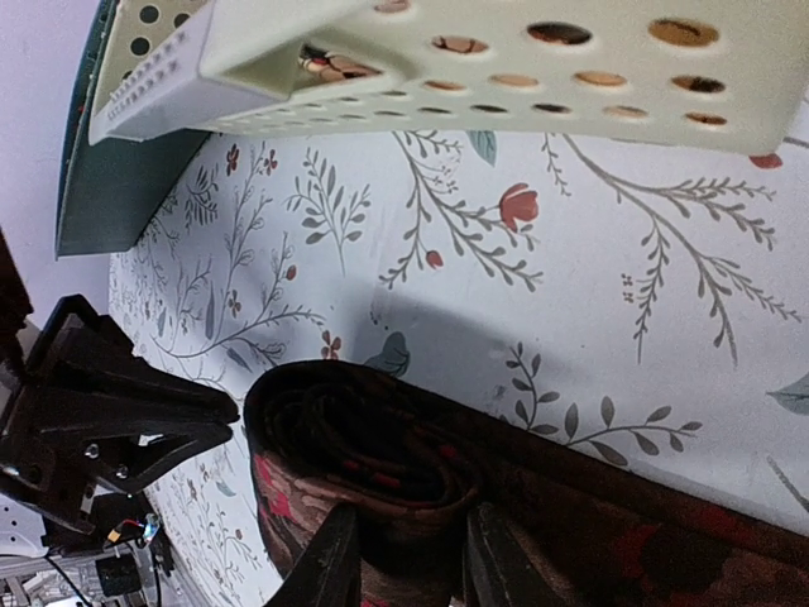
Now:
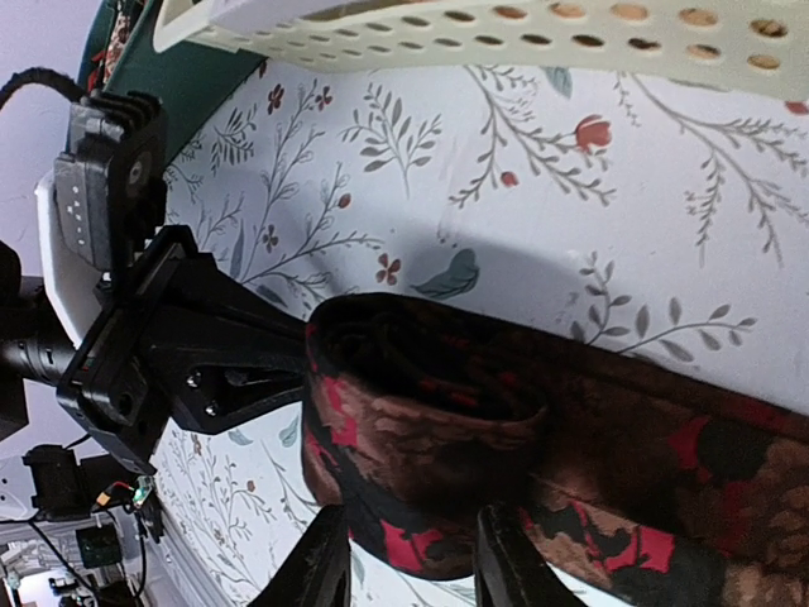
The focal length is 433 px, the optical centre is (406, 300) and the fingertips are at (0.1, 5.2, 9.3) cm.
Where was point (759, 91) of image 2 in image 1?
[711, 146]
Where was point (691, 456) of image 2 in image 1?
[635, 564]
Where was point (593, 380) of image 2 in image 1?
[533, 473]
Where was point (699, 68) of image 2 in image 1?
[631, 127]
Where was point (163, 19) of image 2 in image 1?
[96, 108]
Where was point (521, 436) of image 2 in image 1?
[438, 524]
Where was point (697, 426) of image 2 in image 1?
[644, 533]
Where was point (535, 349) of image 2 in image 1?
[477, 433]
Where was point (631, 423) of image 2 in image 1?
[571, 524]
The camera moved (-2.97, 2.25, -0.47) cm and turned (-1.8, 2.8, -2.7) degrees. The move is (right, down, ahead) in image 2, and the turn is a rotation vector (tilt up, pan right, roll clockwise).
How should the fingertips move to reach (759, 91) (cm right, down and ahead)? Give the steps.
In image 1: (711, 146)
Lens distortion: too large to triangulate
Depth by eye ≈ 7.5 cm
Right of the camera ≈ 9.0 cm
Down from the camera ≈ -5.3 cm
Offset = (right, down, depth) − fingertips = (9.0, -5.3, 7.5) − (0.1, 5.2, 9.3) = (8.9, -10.5, -1.8) cm
If I closed now, would that point be between the fingertips? no
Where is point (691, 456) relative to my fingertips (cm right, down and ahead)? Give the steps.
In image 1: (635, 564)
Lens distortion: too large to triangulate
Depth by eye ≈ 8.9 cm
Right of the camera ≈ 7.2 cm
Down from the camera ≈ 4.0 cm
Offset = (right, down, depth) − fingertips = (7.2, 4.0, 8.9) − (0.1, 5.2, 9.3) = (7.1, -1.2, -0.4) cm
If I closed now, would that point be between the fingertips? no
